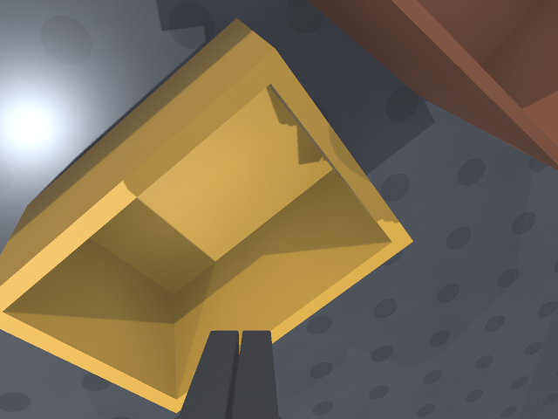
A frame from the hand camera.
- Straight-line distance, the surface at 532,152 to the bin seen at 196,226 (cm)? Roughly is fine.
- 14 cm.
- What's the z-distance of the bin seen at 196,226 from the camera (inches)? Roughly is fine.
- 8 in.
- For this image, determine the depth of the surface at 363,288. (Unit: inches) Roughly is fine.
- 10 in.
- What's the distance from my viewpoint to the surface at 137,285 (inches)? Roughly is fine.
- 7 in.
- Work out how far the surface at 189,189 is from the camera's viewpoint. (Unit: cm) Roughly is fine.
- 18 cm.
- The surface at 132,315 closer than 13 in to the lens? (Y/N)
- Y.
